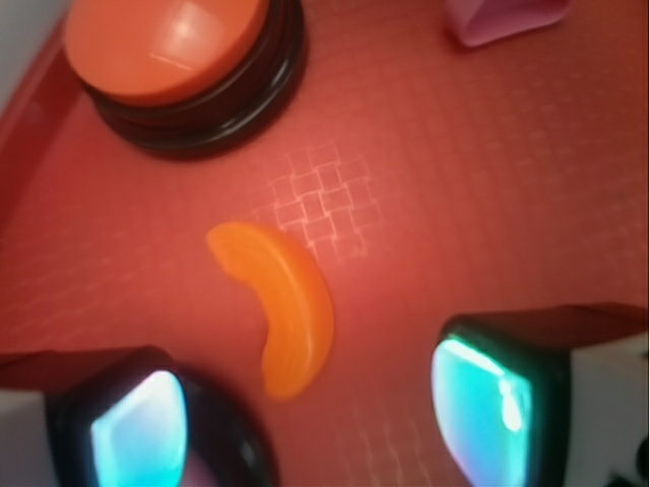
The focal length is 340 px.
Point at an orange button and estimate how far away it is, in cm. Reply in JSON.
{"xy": [178, 55], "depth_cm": 9.5}
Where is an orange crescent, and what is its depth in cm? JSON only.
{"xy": [280, 305], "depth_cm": 10.9}
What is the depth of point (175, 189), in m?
0.126
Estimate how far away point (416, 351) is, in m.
0.114
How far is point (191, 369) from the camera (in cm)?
11.9
